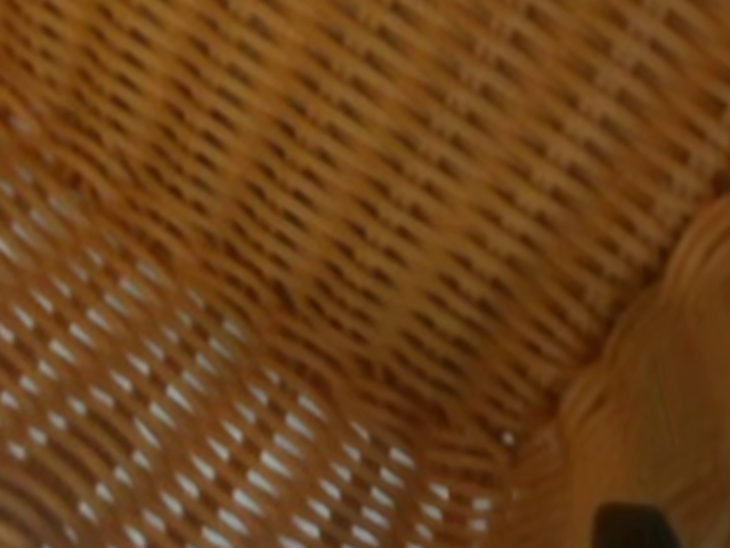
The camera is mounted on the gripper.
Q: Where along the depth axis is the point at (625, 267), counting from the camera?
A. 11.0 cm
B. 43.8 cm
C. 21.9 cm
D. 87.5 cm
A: C.
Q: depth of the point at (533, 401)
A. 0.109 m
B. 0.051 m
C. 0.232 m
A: C.
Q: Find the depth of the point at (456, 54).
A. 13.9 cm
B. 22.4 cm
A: B.
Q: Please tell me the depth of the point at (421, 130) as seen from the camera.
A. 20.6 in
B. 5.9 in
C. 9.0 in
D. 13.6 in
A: C.
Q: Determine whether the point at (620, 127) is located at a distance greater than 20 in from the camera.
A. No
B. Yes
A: A.
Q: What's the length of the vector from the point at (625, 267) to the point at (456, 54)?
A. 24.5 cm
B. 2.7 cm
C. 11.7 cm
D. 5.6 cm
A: D.
